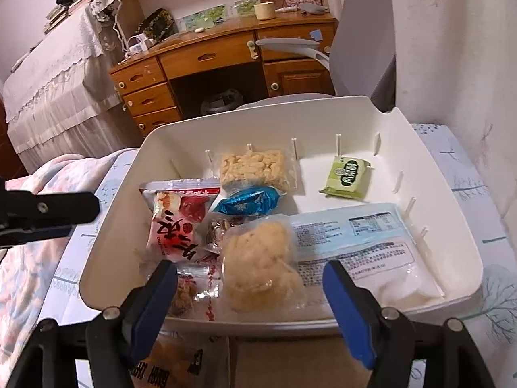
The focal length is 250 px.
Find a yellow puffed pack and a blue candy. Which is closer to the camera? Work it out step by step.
Yellow puffed pack: pixel (259, 267), depth ≈ 17.1 cm
Blue candy: pixel (247, 201), depth ≈ 26.7 cm
Compare the depths: 17.1 < 26.7
Closer to the camera: yellow puffed pack
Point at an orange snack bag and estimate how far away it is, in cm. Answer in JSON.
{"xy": [165, 376], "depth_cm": 14.5}
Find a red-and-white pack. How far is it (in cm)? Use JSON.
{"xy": [177, 219], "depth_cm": 23.2}
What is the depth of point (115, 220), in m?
0.224
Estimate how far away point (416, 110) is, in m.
0.336
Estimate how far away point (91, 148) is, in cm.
135.8
